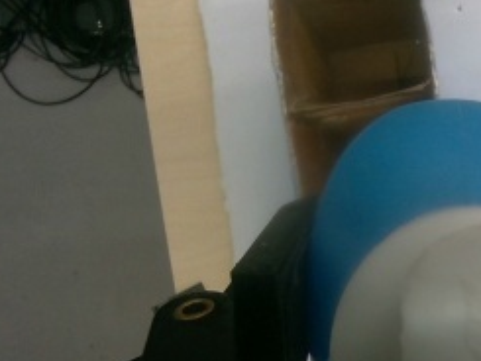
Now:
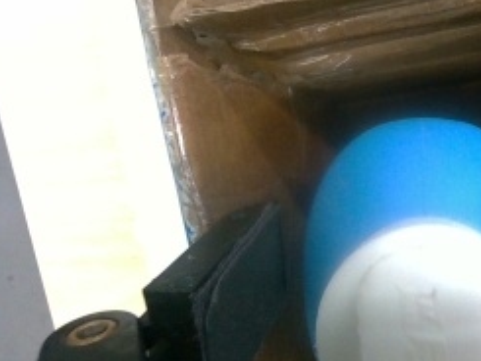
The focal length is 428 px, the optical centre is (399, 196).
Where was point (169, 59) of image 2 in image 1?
[289, 124]
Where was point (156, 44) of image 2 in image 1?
[286, 119]
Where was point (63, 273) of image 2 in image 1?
[180, 231]
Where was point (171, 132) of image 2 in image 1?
[289, 144]
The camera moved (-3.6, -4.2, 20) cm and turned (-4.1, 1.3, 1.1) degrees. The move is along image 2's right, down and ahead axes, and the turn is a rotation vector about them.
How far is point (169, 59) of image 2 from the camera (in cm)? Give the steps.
Same point in image 1: (289, 124)
Lens distortion: small
Corrected for the turn = (289, 124) rotated by (4.1, -1.3, -1.1) degrees = (275, 94)
Parallax in x = 275 - 169 = 106 px
Pixels from centre = 275 - 399 = -124 px
Depth = (focal length * move right - pixels from centre * move ahead) / parallax = (428 * (-3.6) - (-124) * 20) / 106 = (-1540.8 - (-2480)) / 106 = 939.2 / 106 = 8.9 cm
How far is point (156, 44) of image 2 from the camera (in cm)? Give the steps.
Same point in image 1: (286, 119)
Lens distortion: small
Corrected for the turn = (286, 119) rotated by (4.1, -1.3, -1.1) degrees = (272, 89)
Parallax in x = 272 - 156 = 116 px
Pixels from centre = 272 - 399 = -127 px
Depth = (focal length * move right - pixels from centre * move ahead) / parallax = (428 * (-3.6) - (-127) * 20) / 116 = (-1540.8 - (-2540)) / 116 = 999.2 / 116 = 8.6 cm
